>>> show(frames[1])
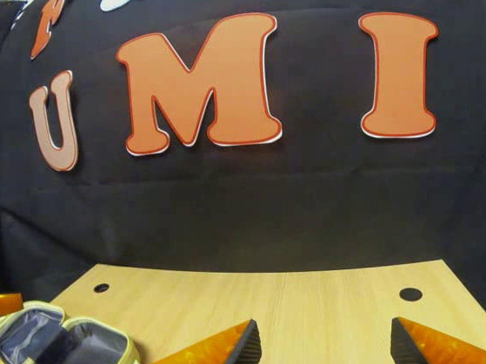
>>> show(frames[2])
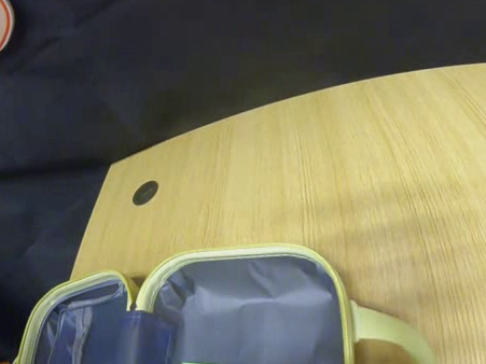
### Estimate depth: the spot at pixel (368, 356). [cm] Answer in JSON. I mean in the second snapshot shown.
{"answer_cm": 26.1}

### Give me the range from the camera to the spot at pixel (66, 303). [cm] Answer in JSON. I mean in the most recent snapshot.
{"answer_cm": 40.8}

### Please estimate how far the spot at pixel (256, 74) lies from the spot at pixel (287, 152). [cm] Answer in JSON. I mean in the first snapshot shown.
{"answer_cm": 19.0}

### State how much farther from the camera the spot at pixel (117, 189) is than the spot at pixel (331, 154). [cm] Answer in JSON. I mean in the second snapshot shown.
{"answer_cm": 17.7}

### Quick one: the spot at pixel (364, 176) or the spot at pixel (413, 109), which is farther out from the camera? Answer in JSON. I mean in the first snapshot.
{"answer": "spot at pixel (364, 176)"}

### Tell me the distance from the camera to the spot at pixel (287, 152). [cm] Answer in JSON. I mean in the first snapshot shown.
{"answer_cm": 55.6}

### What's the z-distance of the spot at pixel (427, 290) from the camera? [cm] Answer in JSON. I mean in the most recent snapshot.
{"answer_cm": 28.6}

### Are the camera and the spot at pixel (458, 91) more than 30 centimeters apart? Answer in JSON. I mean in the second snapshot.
{"answer": true}

